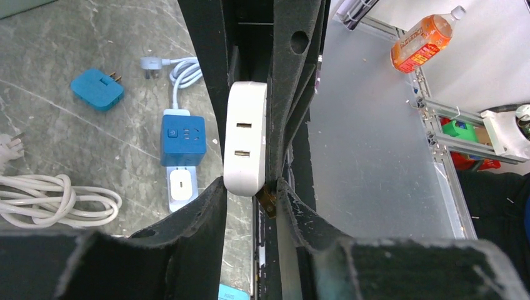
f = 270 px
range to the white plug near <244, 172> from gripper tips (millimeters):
29
